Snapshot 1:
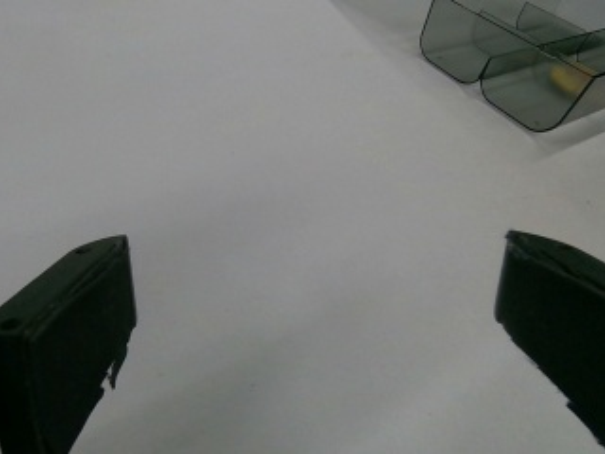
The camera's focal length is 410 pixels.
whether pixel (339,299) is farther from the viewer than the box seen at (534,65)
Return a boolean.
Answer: False
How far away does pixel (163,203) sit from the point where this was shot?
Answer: 185 millimeters.
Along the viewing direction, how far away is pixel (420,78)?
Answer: 295 millimeters.
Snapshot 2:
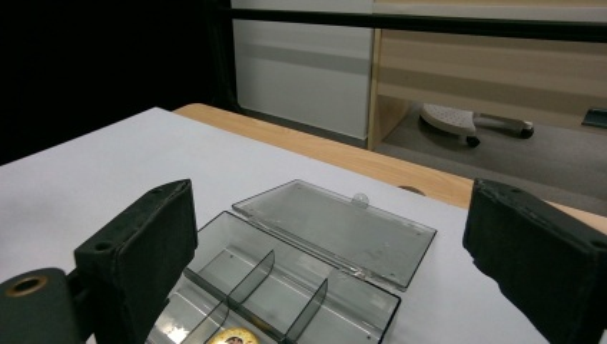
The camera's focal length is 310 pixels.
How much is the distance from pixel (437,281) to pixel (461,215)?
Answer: 103 millimeters.
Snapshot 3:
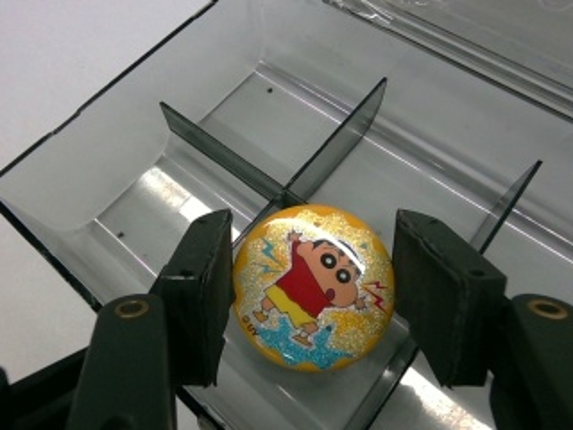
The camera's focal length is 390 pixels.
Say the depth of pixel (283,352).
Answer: 85 millimeters.
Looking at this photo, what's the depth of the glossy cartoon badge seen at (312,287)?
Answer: 86 millimeters.
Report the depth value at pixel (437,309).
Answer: 74 millimeters.
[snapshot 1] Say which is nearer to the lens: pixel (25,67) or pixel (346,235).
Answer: Pixel (346,235).
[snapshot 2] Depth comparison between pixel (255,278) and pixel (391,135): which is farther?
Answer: Pixel (391,135).
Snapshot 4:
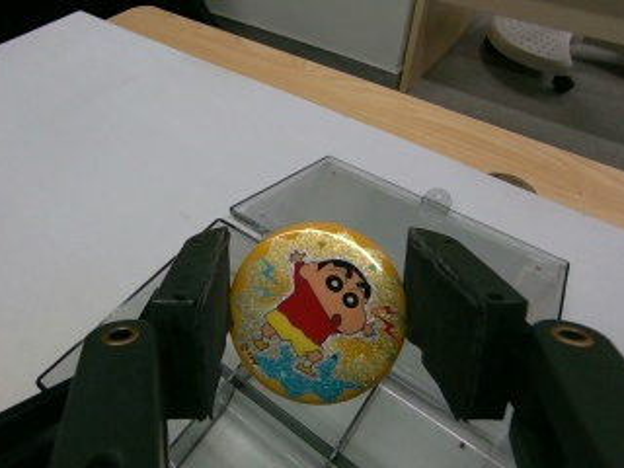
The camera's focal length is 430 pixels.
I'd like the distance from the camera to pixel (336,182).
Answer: 323 millimeters.
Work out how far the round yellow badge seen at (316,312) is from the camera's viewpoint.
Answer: 88 millimeters.
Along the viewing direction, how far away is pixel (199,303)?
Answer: 68 millimeters.
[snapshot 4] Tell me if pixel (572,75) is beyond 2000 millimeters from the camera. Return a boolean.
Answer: False
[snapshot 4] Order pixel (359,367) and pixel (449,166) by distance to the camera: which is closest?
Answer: Pixel (359,367).
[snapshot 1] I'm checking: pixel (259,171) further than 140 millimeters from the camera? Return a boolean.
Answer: True
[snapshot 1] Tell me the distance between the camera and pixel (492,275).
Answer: 188 millimeters.
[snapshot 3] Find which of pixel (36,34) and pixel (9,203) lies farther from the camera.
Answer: Pixel (36,34).
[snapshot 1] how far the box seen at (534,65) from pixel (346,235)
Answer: 167 millimeters.
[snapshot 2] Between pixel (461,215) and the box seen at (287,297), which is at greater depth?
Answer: Pixel (461,215).
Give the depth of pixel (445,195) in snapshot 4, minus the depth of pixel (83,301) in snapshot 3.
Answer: 170 millimeters.
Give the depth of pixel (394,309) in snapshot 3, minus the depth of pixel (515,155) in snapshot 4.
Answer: -294 millimeters.
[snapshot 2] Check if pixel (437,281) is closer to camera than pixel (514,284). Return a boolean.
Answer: False
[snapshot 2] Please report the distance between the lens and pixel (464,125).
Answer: 1641 millimeters.
